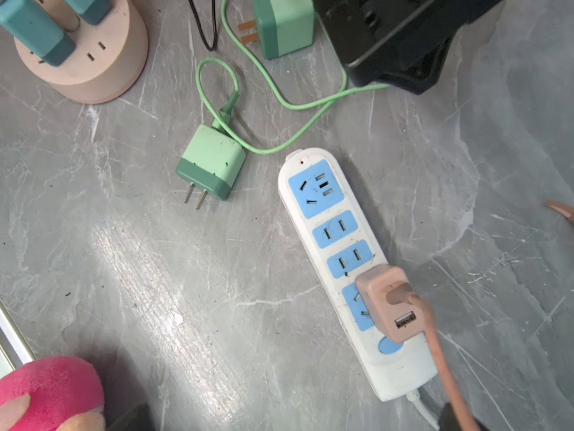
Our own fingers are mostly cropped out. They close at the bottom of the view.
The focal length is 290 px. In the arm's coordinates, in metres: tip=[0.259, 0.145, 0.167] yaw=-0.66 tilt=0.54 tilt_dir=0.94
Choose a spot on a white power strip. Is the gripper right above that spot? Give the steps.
White power strip: at (345, 251)
Where the gripper would land: (302, 332)
Error right in the image ~ 0.033 m
Error up in the image ~ 0.062 m
Image right, in the arm's axes = (cos(yaw), sin(yaw)) = (cos(-0.66), sin(-0.66)) = (0.790, -0.613)
Image up, in the arm's axes = (-sin(yaw), cos(yaw)) = (0.613, 0.790)
Move = error right * image right + error up * image up = 0.033 * (0.790, -0.613) + 0.062 * (0.613, 0.790) = (0.064, 0.029) m
Target = tip + move = (0.259, 0.145) + (0.064, 0.029) = (0.323, 0.174) m
Distance to move = sqrt(0.064**2 + 0.029**2) = 0.070 m
Lined up (within 0.02 m)? 0.070 >= 0.02, so no
